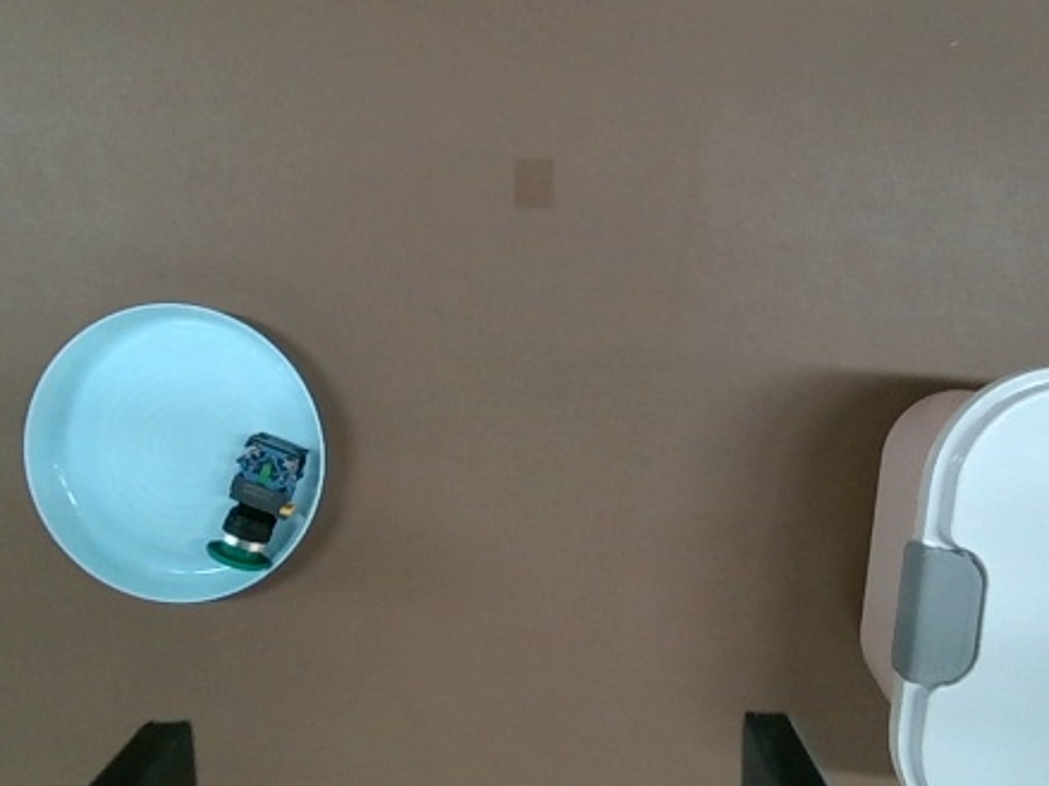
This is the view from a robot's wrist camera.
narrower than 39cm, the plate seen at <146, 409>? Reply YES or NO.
YES

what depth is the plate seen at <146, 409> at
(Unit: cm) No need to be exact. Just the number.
58

